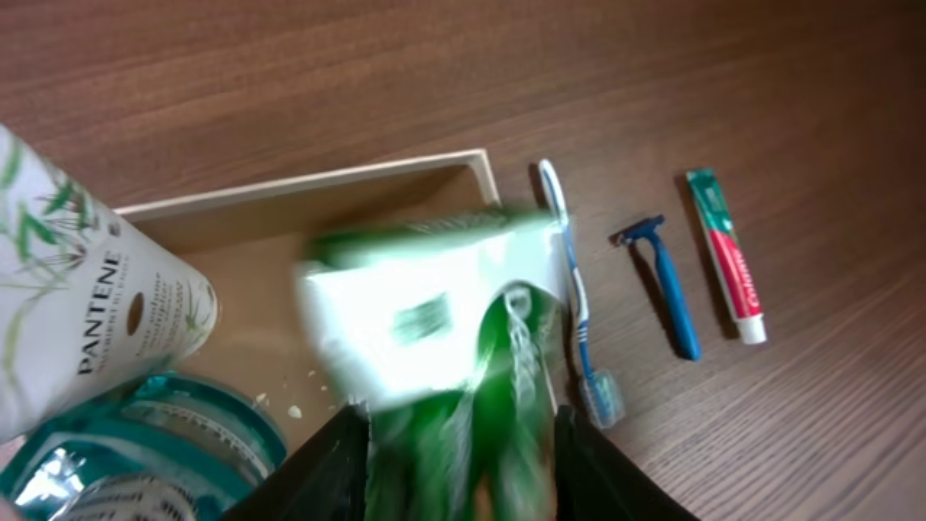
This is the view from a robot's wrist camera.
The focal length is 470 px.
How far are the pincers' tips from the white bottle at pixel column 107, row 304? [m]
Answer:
Roughly 0.100 meters.
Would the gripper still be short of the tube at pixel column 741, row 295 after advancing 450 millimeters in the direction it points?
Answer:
no
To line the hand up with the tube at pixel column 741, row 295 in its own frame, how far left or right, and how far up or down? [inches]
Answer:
The in-plane displacement from the gripper axis to the tube at pixel column 741, row 295 amounts to 8.5 inches to the right and 4.4 inches down.
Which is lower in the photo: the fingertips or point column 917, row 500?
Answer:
Point column 917, row 500 is lower in the photo.
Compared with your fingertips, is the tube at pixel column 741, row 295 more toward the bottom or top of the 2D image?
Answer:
The tube at pixel column 741, row 295 is nearer the top of the 2D image than the fingertips.
